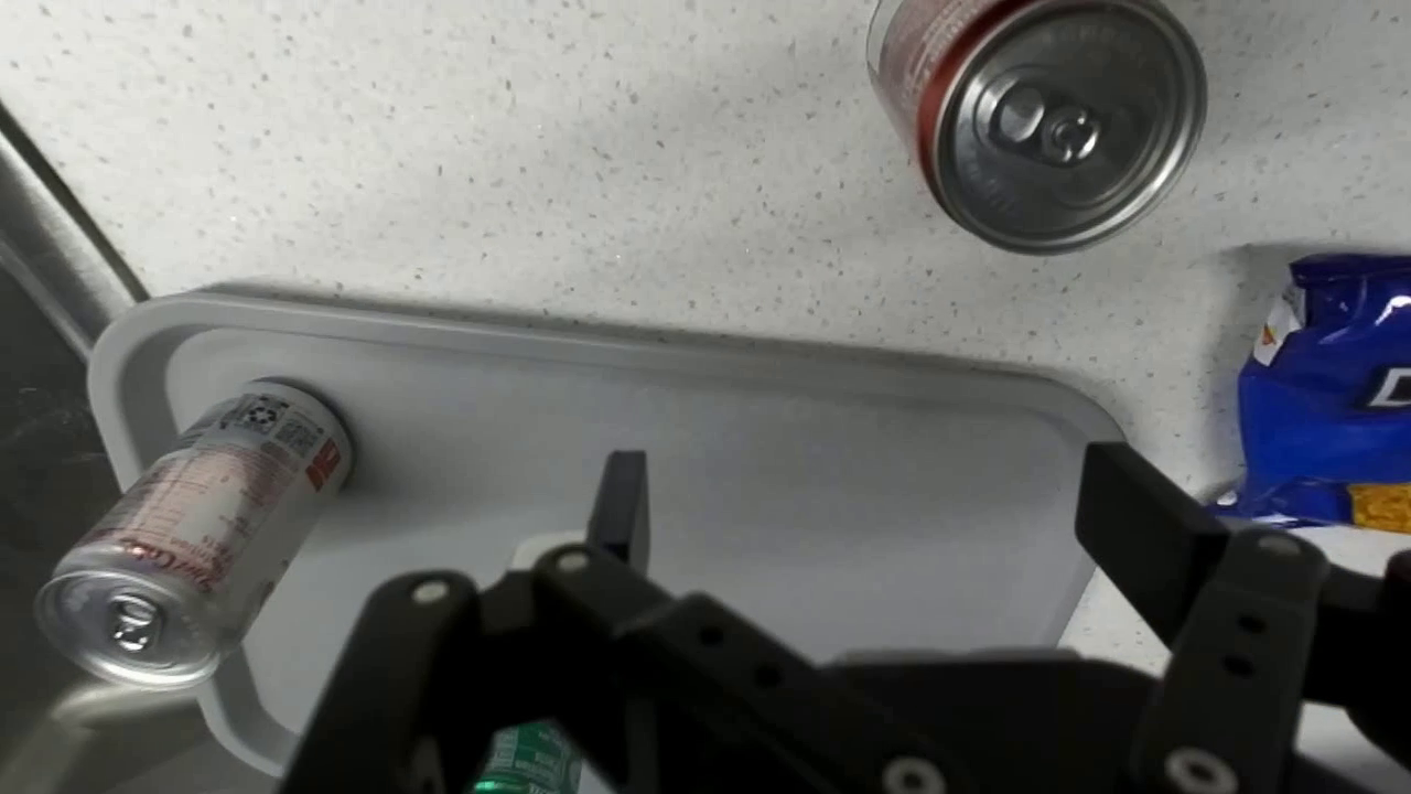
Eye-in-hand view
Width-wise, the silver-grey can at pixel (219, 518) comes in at 0.056m.
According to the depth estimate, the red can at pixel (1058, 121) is 0.165m from the camera.
